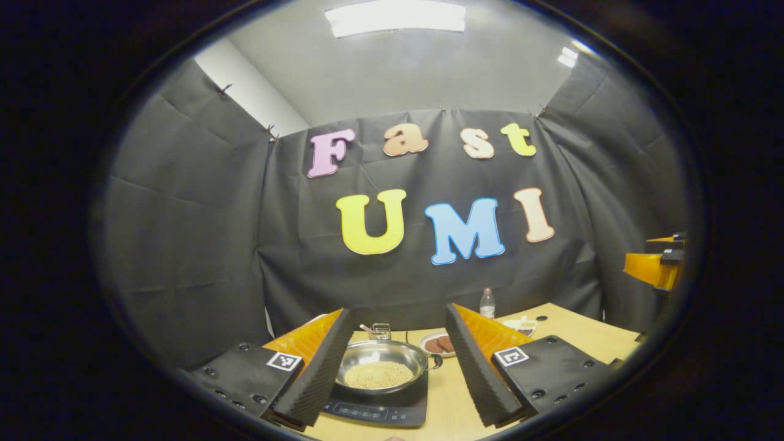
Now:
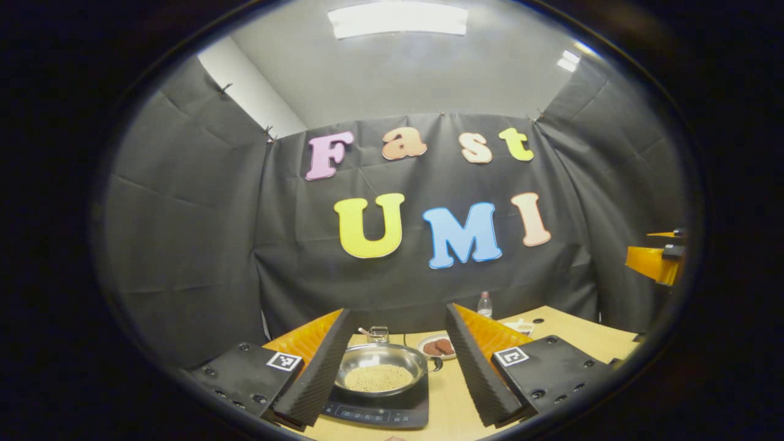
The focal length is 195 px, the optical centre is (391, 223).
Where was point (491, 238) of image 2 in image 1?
[494, 234]
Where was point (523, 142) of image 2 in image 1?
[525, 137]
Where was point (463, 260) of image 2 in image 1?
[465, 256]
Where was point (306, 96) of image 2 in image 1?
[307, 95]
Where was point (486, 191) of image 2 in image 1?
[489, 186]
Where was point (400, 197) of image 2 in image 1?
[402, 193]
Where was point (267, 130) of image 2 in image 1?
[269, 129]
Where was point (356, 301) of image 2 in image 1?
[358, 298]
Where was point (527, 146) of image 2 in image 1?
[529, 141]
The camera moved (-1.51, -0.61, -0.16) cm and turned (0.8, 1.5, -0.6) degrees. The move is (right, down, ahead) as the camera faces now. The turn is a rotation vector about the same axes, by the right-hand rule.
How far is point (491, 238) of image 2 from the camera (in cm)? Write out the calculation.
Same point in image 1: (494, 234)
Lens distortion: too large to triangulate
Depth ~ 88.3 cm
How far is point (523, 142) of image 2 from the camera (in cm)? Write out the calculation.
Same point in image 1: (525, 137)
Lens distortion: too large to triangulate
Depth ~ 103.0 cm
